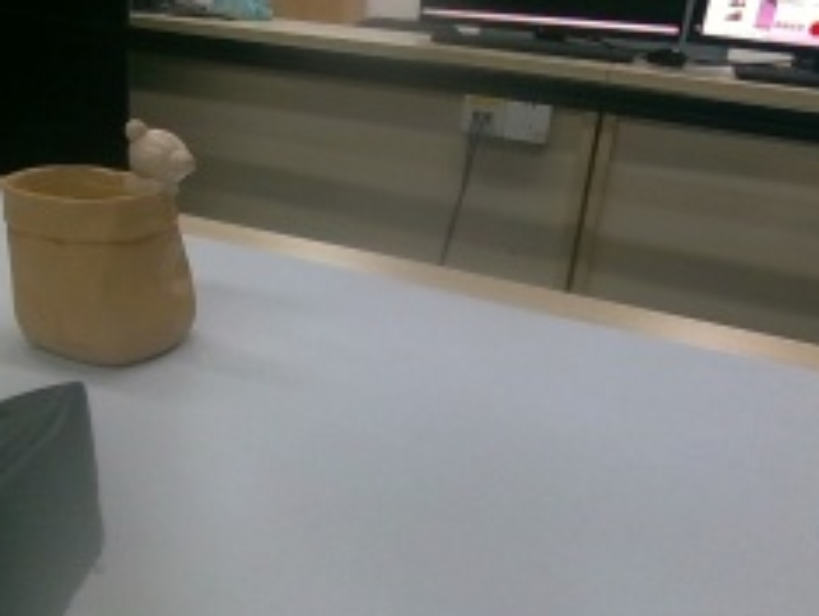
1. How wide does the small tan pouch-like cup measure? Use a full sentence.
The real width of the small tan pouch-like cup is roughly 77 mm.
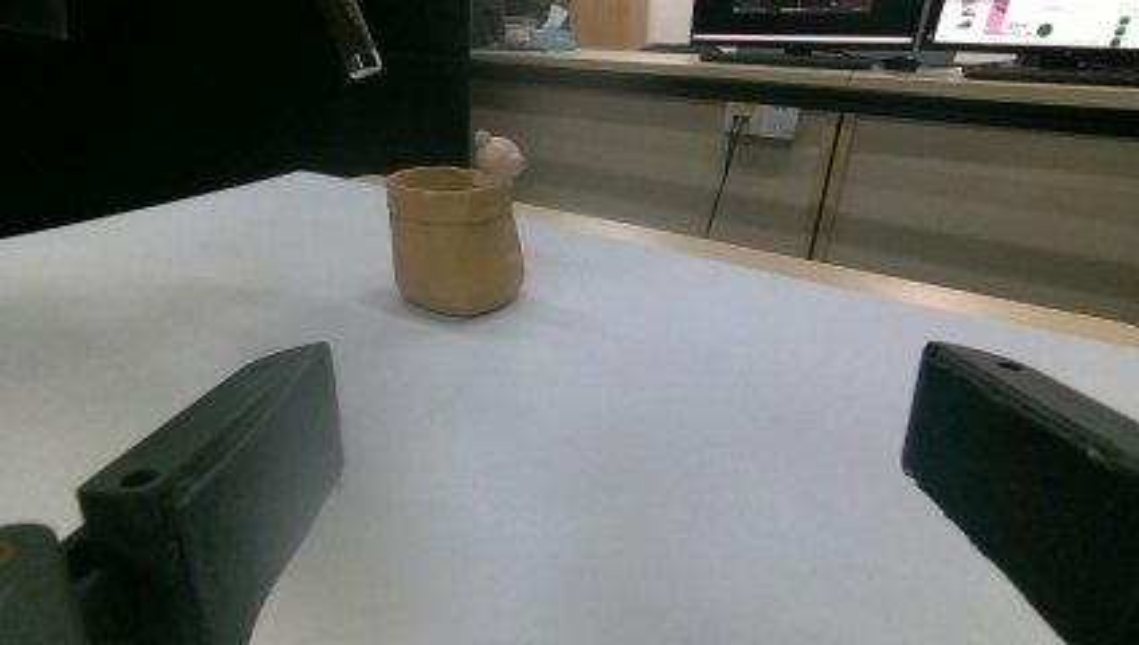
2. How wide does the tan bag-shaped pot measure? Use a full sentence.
The real width of the tan bag-shaped pot is roughly 75 mm.
